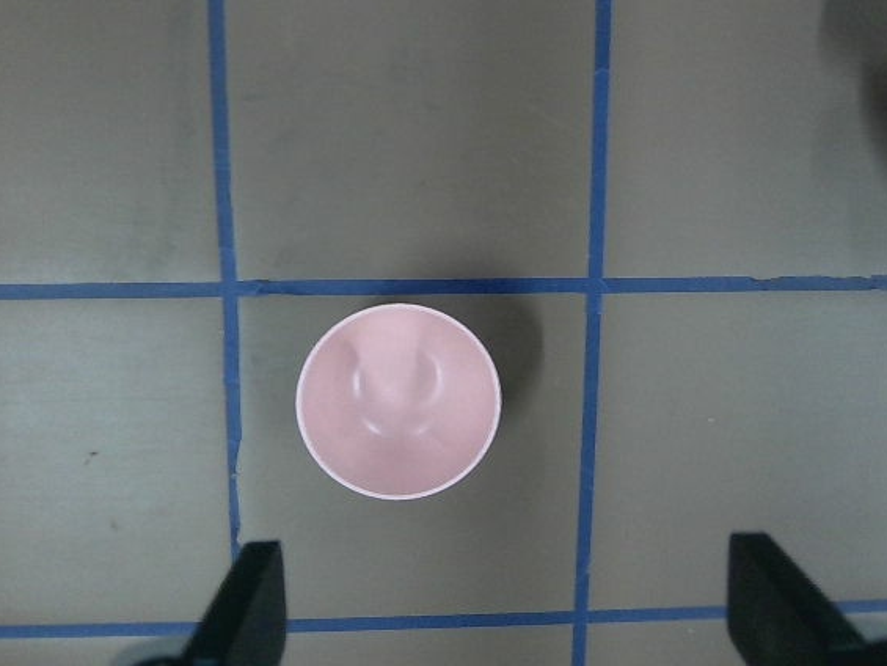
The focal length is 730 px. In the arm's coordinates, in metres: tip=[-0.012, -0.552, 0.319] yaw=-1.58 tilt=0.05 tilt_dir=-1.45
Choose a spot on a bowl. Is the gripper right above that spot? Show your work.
Bowl: pixel (397, 384)
Spot straight below the gripper: (445, 337)
Offset right in the image ≈ -0.032 m
Offset up in the image ≈ -0.032 m
Image right, in the arm's axes = (cos(yaw), sin(yaw)) = (cos(-1.58), sin(-1.58)) = (-0.009, -1.000)
Image up, in the arm's axes = (-sin(yaw), cos(yaw)) = (1.000, -0.009)
Move = offset right × image right + offset up × image up = -0.032 × (-0.009, -1.000) + (-0.032) × (1.000, -0.009) = (-0.032, 0.032) m
Goal = tip + move = (-0.012, -0.552) + (-0.032, 0.032) = (-0.044, -0.520) m
Distance to move = √((-0.032)² + 0.032²) = 0.045 m
Lined up (within 0.02 m)? 0.045 ≥ 0.02, so no
